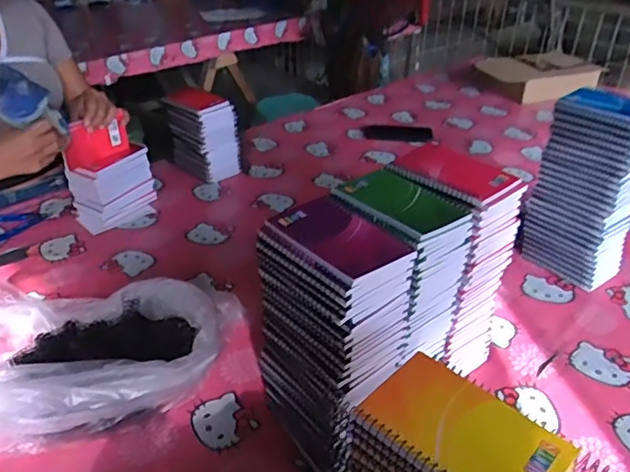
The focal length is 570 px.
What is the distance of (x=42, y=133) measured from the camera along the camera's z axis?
945 millimetres

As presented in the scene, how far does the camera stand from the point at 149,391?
26.07 inches

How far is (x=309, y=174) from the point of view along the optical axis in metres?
1.311

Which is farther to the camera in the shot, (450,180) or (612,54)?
(612,54)

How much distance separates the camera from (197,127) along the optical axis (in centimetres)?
121.1

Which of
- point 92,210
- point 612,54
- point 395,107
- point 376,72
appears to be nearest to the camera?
point 92,210

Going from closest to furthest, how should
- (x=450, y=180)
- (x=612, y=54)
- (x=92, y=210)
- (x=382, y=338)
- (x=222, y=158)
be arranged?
(x=382, y=338) < (x=450, y=180) < (x=92, y=210) < (x=222, y=158) < (x=612, y=54)

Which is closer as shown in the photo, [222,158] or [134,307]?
[134,307]

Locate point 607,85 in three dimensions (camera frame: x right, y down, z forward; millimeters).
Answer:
(1053, -542, 2041)

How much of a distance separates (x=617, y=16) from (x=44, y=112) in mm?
1767

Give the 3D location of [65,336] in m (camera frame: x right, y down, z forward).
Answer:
(-0.353, 0.142, 0.804)

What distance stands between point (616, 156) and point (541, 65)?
1.067 meters

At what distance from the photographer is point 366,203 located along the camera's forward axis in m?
0.607

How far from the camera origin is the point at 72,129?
3.415 feet

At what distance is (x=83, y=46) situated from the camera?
2.426 meters

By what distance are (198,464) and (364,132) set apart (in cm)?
109.0

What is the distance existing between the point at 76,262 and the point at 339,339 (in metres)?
0.668

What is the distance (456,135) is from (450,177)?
956 millimetres

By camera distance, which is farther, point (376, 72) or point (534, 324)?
point (376, 72)

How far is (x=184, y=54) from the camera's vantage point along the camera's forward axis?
246.8 centimetres

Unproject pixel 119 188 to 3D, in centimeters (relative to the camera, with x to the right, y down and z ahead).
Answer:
(-38.5, -9.4, 111.9)

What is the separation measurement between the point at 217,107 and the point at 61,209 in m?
0.388

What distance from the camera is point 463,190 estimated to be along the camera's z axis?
628mm
